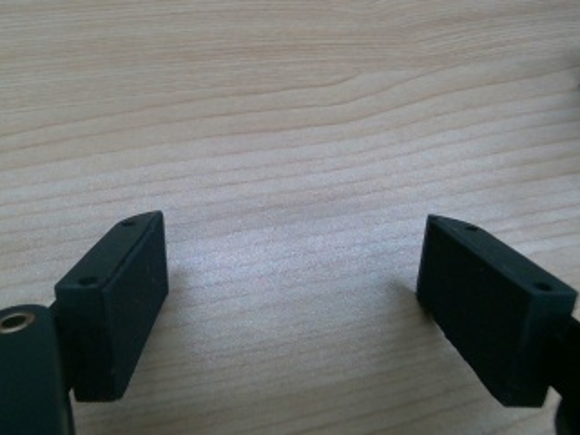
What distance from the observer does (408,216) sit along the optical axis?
5.01 inches

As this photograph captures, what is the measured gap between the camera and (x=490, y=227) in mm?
128

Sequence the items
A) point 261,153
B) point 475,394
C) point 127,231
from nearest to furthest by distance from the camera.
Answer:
point 127,231, point 475,394, point 261,153

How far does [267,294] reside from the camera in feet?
0.363

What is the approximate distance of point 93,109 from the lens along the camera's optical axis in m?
0.136

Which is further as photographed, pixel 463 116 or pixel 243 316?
pixel 463 116

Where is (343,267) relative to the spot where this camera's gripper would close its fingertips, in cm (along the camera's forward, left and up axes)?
(0.3, -1.6, -0.7)

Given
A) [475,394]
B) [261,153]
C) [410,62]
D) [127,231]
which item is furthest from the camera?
[410,62]

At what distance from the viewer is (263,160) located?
13.2 centimetres

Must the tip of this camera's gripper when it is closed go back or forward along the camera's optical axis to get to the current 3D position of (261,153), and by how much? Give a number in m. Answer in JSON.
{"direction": "forward", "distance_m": 0.020}

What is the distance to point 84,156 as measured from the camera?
0.415 feet

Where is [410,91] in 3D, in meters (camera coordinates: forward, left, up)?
(0.154, -0.045, 0.048)

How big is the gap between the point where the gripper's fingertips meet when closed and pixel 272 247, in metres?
0.006

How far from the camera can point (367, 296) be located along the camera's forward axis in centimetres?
11.3

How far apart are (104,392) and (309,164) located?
0.092 metres

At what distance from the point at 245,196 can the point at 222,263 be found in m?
0.024

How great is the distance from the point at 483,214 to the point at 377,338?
2.16 inches

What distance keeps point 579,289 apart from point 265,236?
0.302 feet

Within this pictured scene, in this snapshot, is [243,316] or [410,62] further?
[410,62]

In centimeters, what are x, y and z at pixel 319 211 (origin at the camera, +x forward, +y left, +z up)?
(12.5, -0.9, 0.2)

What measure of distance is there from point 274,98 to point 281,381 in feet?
0.320

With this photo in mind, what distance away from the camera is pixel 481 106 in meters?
0.153

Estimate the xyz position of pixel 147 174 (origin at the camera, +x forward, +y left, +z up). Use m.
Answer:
(0.126, 0.047, 0.014)

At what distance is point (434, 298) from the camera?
0.095m

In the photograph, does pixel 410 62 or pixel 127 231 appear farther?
pixel 410 62

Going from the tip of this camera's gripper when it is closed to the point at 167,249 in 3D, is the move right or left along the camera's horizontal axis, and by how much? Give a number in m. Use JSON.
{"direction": "left", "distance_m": 0.036}

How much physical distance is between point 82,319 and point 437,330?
90 mm
